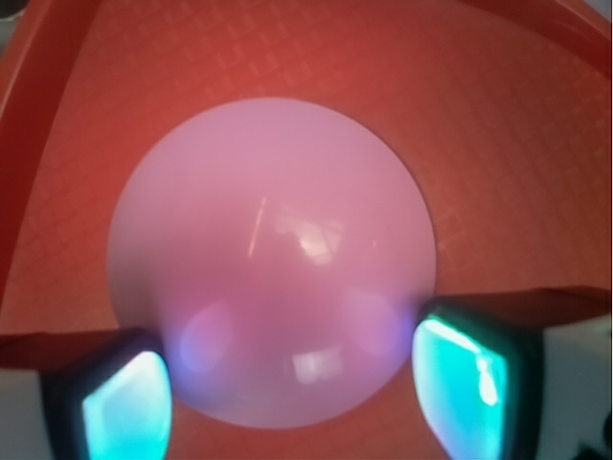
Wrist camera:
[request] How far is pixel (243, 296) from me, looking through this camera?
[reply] 8.8 cm
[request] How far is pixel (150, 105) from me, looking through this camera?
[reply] 9.8 cm
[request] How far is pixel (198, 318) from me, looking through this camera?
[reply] 8.8 cm
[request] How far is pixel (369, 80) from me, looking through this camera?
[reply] 9.9 cm
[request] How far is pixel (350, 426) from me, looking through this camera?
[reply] 9.4 cm
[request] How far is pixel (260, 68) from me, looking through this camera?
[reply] 9.9 cm
